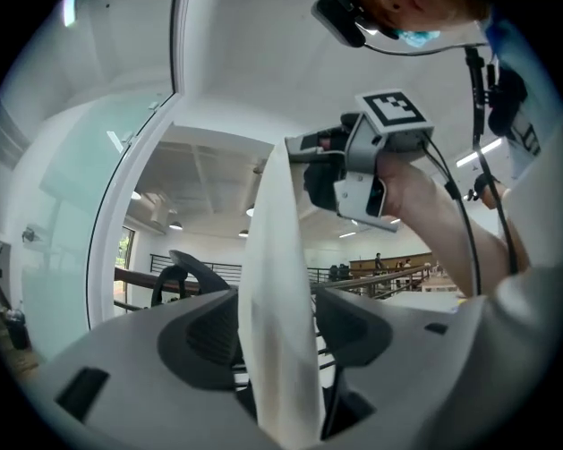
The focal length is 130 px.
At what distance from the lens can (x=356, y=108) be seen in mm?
1840

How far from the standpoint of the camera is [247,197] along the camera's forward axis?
4.842 meters

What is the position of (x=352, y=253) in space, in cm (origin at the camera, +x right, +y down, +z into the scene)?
(413.5, 168.7, 728.4)

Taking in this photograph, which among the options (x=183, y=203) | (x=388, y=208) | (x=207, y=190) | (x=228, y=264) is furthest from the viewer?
(x=228, y=264)

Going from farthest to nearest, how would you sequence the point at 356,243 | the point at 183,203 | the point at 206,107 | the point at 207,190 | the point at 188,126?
the point at 356,243
the point at 183,203
the point at 207,190
the point at 206,107
the point at 188,126

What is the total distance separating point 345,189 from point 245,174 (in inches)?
155.25

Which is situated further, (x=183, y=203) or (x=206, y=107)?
(x=183, y=203)

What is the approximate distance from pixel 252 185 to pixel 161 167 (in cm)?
270.6

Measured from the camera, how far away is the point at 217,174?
3.525 metres

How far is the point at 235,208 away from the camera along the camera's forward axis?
18.418ft

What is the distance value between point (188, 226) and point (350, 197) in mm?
6667

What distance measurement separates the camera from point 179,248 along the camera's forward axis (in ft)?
16.445

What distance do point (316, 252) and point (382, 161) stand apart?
7.351 meters

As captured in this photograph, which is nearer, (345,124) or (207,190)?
(345,124)

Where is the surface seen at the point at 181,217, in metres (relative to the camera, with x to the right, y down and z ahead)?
(-4.477, -0.314, 5.227)

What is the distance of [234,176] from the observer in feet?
12.258

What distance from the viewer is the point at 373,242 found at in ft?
22.043

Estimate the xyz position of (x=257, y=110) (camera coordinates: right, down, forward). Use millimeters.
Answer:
(-262, -1239, 1185)

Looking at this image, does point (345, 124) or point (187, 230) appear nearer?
point (345, 124)

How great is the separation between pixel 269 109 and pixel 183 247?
607.6cm

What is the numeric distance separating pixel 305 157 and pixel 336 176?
4.8 cm

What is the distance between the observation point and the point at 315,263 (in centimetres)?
700.0

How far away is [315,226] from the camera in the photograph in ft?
23.340
